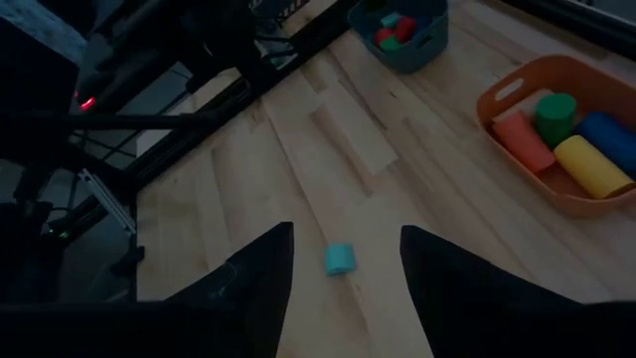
Would taping a card over the left half of the image leave the yellow block near (x=590, y=168) mostly uncovered?
Yes.
If the camera turned away from the yellow block near (x=590, y=168) by mistake, from which edge of the view would the yellow block near (x=590, y=168) leave, right or left?
Right.
